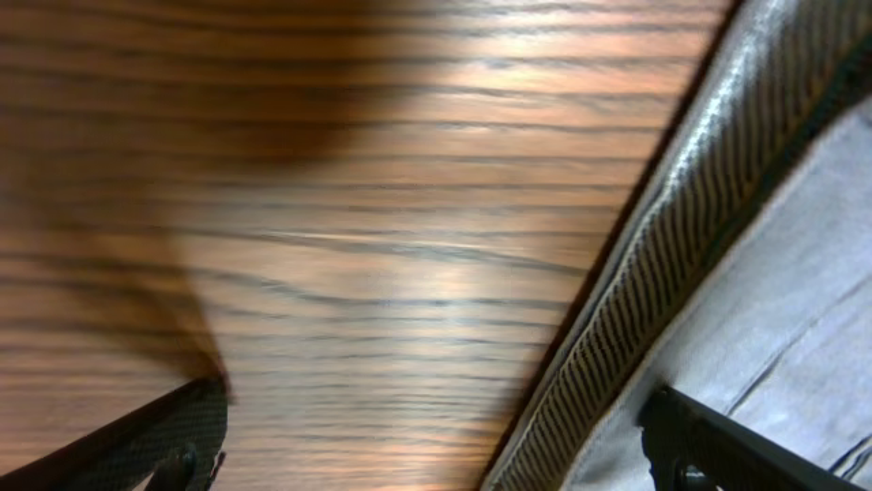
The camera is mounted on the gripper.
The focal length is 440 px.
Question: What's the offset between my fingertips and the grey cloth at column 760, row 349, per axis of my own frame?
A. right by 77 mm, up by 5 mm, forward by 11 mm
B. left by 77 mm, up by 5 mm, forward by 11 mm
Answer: A.

